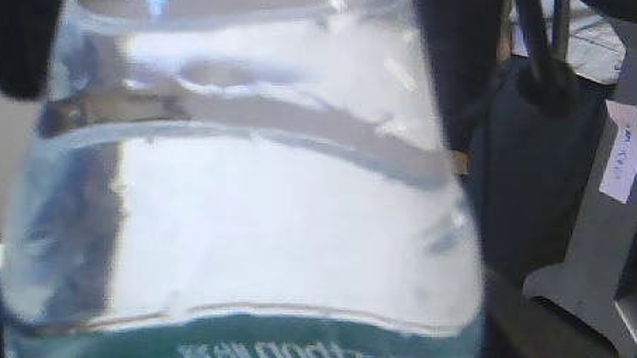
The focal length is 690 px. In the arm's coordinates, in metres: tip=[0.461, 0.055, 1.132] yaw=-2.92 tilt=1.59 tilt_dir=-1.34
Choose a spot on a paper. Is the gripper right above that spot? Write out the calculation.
Paper: at (630, 141)
Going straight down, the gripper lands: below the image
Offset right in the image ≈ 0.245 m
Offset up in the image ≈ 0.283 m
Image right, in the arm's axes = (cos(yaw), sin(yaw)) = (cos(-2.92), sin(-2.92)) = (-0.976, -0.220)
Image up, in the arm's axes = (-sin(yaw), cos(yaw)) = (0.220, -0.976)
Move = offset right × image right + offset up × image up = 0.245 × (-0.976, -0.220) + 0.283 × (0.220, -0.976) = (-0.177, -0.330) m
Target = tip + move = (0.461, 0.055) + (-0.177, -0.330) = (0.284, -0.275) m
Distance to move = √((-0.177)² + (-0.330)²) = 0.374 m
Lined up (within 0.02 m)? 0.374 ≥ 0.02, so no
